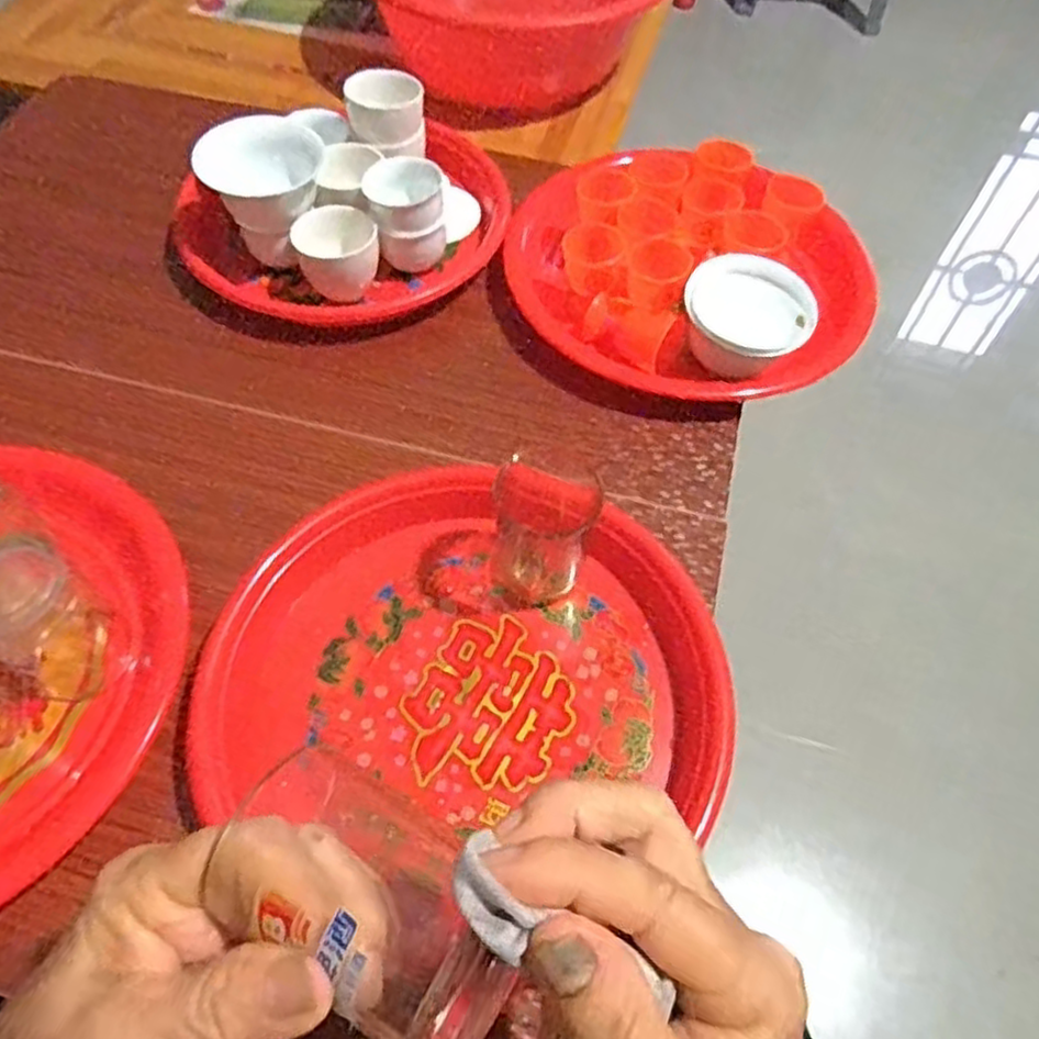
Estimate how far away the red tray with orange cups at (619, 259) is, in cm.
54.1
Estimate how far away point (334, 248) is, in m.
0.515
